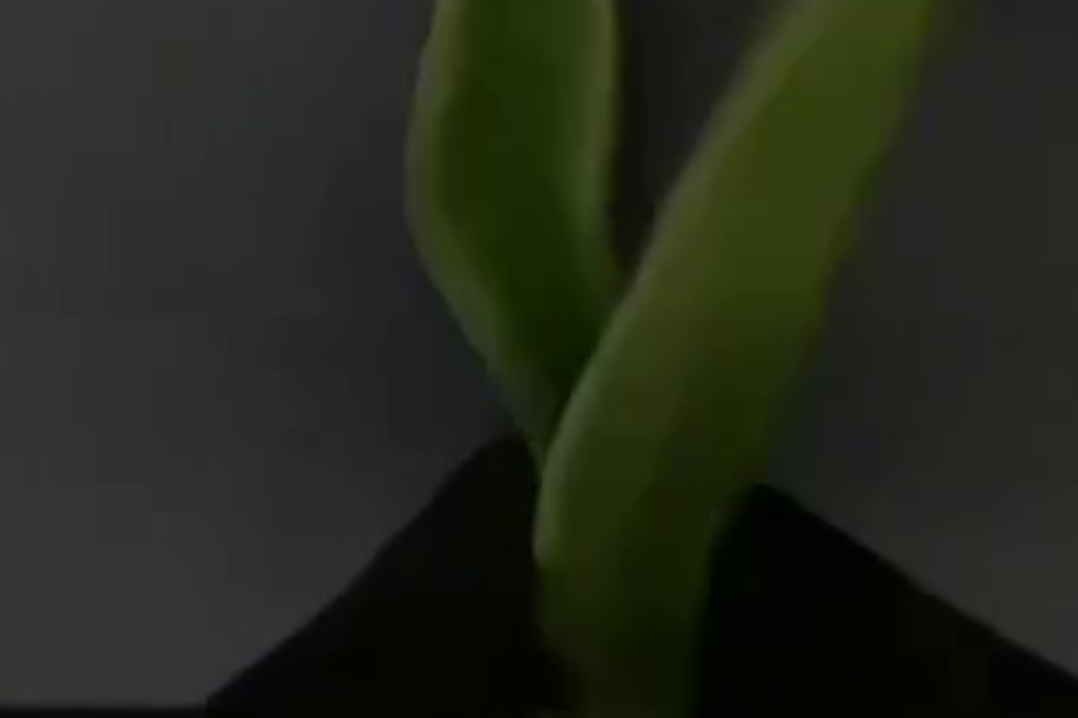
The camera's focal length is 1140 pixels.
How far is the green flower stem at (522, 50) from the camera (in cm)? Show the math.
Actual span ≈ 1.6 cm
Endpoints: (425, 50), (617, 50)
Span in the image = 617 − 425 = 192 px
Distance = focal length × actual span ÷ span in the image = 1140 × 1.6 ÷ 192 = 9.5 cm
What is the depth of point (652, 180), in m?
0.101
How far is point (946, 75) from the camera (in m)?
0.103
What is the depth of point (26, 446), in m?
0.116
